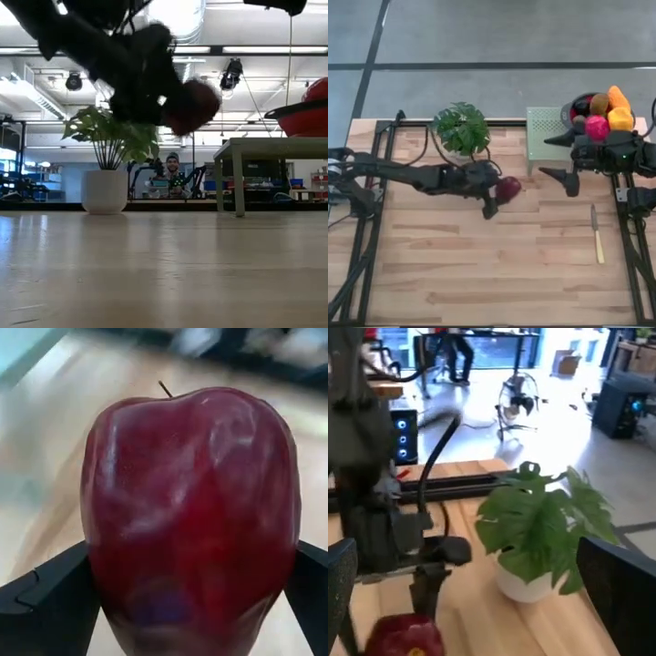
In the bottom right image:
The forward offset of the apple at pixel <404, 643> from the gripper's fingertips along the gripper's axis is 0.096m.
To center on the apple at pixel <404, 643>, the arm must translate left.
